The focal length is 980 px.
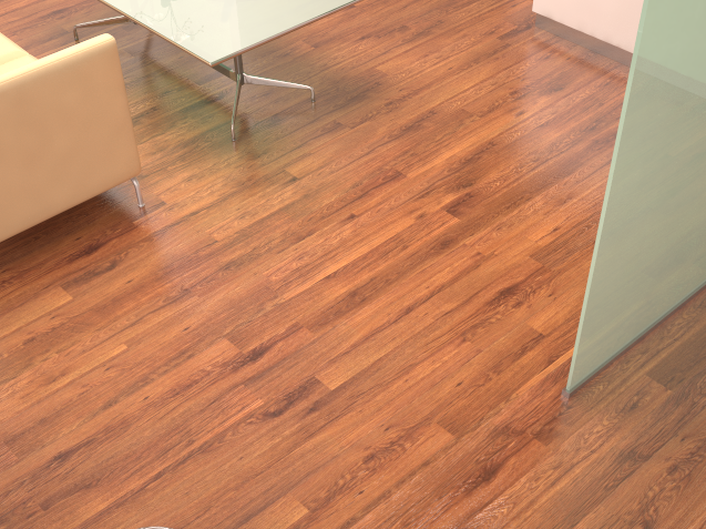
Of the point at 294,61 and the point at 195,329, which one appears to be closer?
the point at 195,329

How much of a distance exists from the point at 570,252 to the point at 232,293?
1437 millimetres

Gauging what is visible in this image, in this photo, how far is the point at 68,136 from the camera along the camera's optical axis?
4.04 meters

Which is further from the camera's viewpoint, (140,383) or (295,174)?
(295,174)

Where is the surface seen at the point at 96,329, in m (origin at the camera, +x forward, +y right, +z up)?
(3.87, -1.01, -0.26)

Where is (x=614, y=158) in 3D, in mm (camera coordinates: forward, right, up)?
(2904, 763, 306)

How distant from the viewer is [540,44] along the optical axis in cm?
558

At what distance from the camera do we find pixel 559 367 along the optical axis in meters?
3.66

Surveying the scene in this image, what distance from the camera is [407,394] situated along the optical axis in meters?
3.57

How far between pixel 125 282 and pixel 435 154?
1617 millimetres

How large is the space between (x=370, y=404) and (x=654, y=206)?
46.9 inches

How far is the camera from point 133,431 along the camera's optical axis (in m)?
3.45

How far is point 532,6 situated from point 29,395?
3.81 meters

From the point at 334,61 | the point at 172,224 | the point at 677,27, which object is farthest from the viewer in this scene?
the point at 334,61

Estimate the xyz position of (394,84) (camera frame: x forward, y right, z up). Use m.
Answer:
(5.28, 0.22, 0.93)

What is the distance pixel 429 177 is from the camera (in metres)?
4.63

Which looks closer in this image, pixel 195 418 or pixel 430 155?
pixel 195 418

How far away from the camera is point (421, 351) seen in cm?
374

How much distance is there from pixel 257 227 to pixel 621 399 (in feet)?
5.74

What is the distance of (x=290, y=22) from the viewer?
181 inches

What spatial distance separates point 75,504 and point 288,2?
2616 mm

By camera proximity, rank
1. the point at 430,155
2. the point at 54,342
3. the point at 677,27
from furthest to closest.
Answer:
the point at 430,155
the point at 54,342
the point at 677,27

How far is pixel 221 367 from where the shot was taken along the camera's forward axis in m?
3.69
